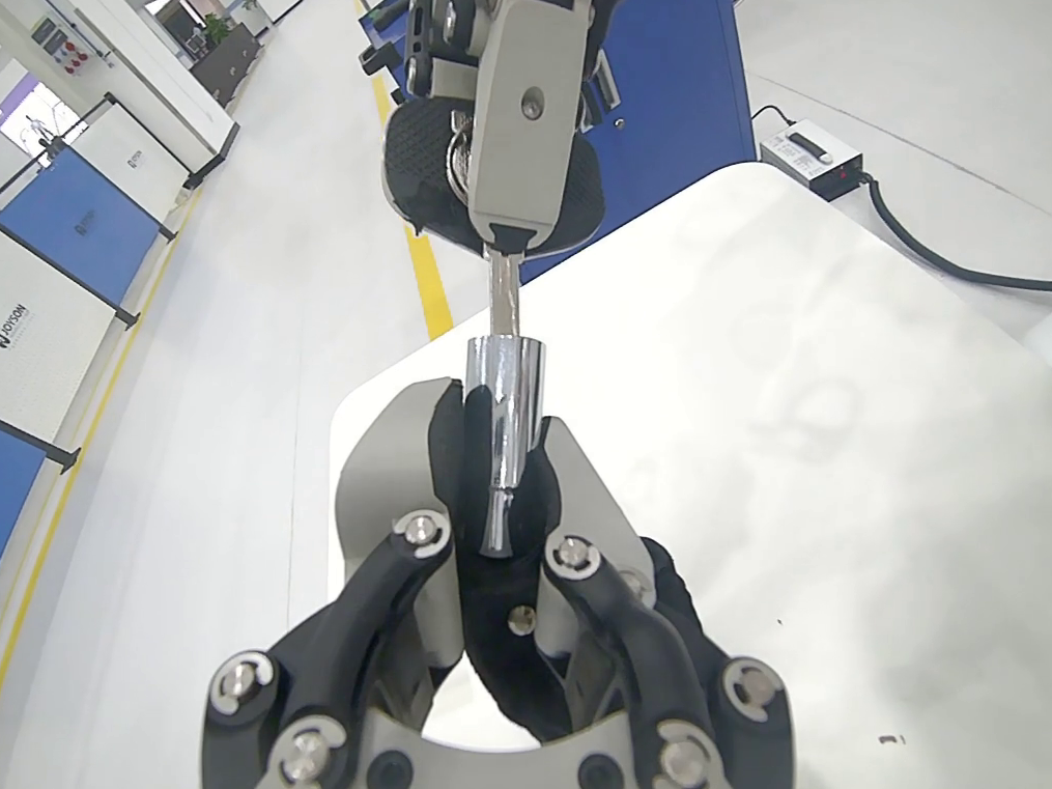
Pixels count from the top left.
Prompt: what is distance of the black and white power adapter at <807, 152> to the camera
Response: About 1229 millimeters

